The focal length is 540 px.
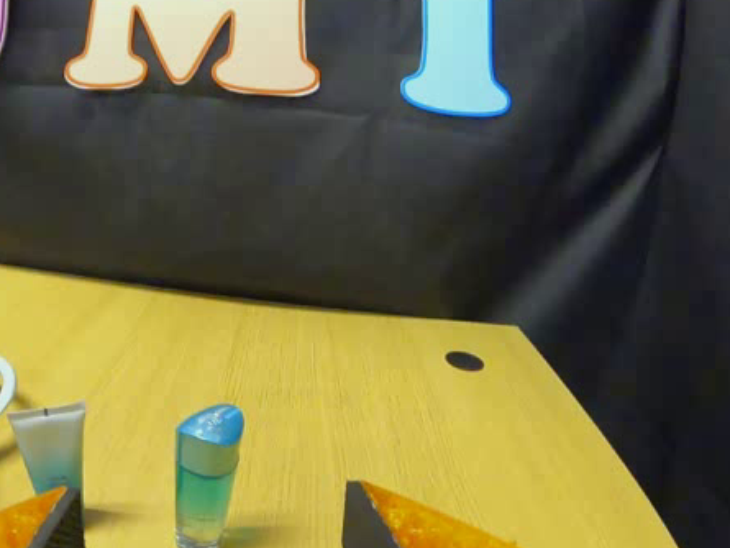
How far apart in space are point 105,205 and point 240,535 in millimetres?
575

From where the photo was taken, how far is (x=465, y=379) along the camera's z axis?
0.684m

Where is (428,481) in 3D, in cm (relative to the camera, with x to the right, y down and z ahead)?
(7.2, 22.3, 47.3)

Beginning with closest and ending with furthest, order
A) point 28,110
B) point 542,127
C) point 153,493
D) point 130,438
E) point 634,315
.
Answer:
point 153,493
point 130,438
point 28,110
point 542,127
point 634,315

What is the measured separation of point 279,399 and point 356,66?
20.61 inches

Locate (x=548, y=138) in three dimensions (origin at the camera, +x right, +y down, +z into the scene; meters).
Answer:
(0.309, -0.238, 0.795)

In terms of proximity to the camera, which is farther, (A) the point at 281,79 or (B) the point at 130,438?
(A) the point at 281,79

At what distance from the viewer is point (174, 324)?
0.675m

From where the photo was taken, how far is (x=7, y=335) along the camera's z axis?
1.773 feet

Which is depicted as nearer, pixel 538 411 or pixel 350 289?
pixel 538 411

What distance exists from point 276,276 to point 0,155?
0.487 meters

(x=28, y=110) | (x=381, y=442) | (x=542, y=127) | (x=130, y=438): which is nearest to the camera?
(x=130, y=438)

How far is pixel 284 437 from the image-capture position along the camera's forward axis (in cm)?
49.9

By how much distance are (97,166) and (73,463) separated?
550 millimetres

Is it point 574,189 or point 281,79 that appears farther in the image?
point 574,189

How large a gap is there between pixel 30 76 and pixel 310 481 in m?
0.719

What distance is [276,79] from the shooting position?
69.0 centimetres

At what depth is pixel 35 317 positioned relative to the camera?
59.9cm

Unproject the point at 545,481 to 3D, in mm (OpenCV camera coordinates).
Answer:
(203, 238, 493)

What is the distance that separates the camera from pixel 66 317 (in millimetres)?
623

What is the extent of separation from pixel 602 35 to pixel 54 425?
0.987 meters

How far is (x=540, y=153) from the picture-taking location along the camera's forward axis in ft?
2.628

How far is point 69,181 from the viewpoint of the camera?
2.238 feet
